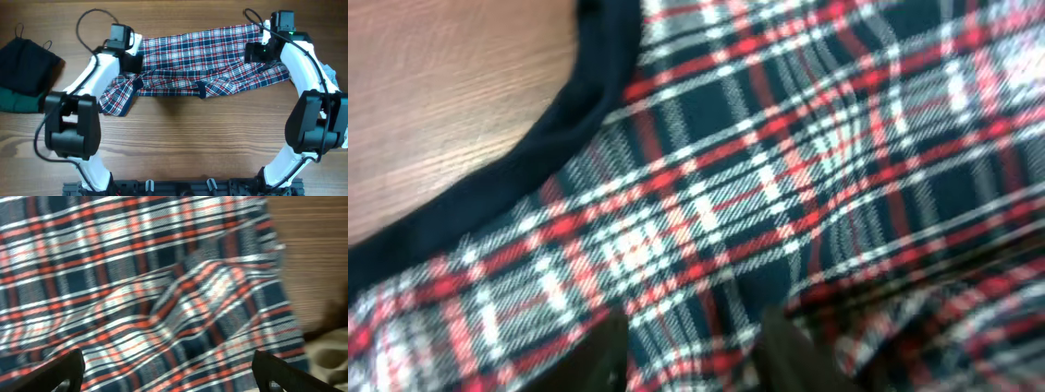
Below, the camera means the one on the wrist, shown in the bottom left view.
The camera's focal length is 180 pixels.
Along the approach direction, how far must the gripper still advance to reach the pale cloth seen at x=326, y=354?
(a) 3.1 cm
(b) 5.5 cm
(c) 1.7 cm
b
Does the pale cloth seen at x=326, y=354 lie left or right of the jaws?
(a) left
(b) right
b
